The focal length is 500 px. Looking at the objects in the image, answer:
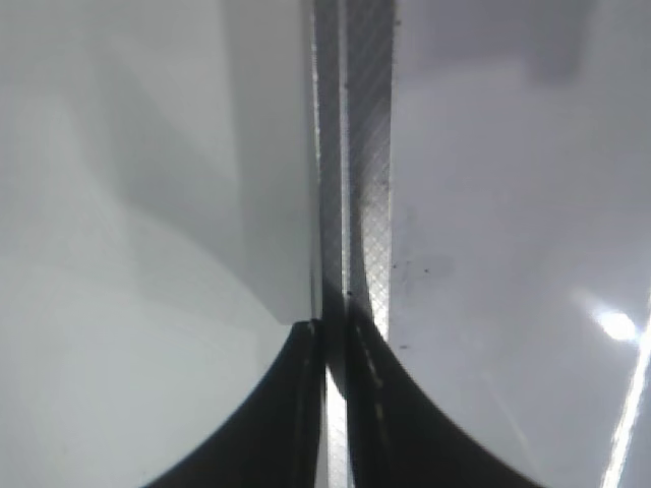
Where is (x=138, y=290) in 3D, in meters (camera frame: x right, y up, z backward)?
(-0.052, -0.018, -0.141)

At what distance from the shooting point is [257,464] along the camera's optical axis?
0.065m

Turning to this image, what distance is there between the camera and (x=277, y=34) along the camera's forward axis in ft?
0.381

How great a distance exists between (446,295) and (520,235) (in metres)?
0.023

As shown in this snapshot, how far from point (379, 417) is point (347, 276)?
0.040 meters

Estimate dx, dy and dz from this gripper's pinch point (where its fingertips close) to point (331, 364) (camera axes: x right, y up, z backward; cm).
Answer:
(-0.1, -0.1, -0.1)

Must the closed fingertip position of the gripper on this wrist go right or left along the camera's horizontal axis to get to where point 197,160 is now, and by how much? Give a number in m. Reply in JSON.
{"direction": "left", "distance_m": 0.035}

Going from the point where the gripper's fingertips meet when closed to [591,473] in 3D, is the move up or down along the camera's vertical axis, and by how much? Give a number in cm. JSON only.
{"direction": "down", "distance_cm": 4.8}

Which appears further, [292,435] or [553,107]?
[553,107]

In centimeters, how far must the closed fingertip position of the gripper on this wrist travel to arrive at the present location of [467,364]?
4.0

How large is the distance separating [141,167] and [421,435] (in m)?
0.094

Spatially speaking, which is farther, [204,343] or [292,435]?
[204,343]

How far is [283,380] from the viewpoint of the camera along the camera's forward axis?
0.089 meters

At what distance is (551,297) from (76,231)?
0.411ft

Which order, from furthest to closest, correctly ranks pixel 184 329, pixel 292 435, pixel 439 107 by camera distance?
pixel 184 329, pixel 439 107, pixel 292 435

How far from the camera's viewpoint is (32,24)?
0.115m

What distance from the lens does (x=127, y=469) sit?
165 millimetres

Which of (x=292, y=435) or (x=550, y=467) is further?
(x=550, y=467)

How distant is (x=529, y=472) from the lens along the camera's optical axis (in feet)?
0.529

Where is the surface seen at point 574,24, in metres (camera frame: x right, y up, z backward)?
(0.050, 0.041, -0.102)

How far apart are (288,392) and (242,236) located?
60 mm

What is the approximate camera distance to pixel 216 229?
0.445 feet

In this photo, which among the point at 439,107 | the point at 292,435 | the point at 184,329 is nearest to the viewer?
the point at 292,435

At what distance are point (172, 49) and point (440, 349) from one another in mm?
101

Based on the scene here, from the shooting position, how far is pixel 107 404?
6.09 inches

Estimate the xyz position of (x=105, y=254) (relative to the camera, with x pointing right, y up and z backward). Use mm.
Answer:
(-60, -7, -136)

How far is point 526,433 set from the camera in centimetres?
15.1
